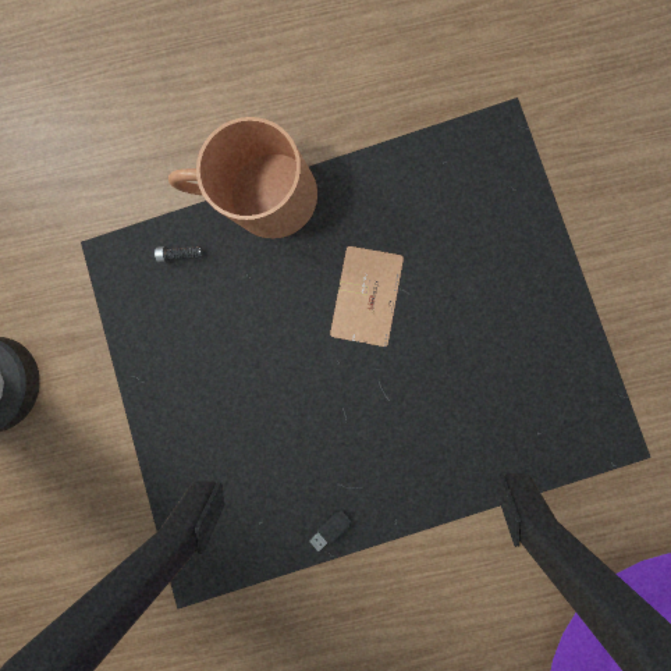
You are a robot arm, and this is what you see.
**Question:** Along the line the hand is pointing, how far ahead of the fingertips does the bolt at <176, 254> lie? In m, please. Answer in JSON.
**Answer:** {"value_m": 0.313}

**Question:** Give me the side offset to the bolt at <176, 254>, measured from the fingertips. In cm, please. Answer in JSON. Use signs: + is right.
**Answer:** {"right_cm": -18.2}

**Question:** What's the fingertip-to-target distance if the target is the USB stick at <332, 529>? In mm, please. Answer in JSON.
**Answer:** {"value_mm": 308}

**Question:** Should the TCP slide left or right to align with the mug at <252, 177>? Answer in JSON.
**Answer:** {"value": "left"}

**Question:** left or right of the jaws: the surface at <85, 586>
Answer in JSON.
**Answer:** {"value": "left"}

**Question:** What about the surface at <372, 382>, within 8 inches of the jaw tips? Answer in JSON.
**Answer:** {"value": false}

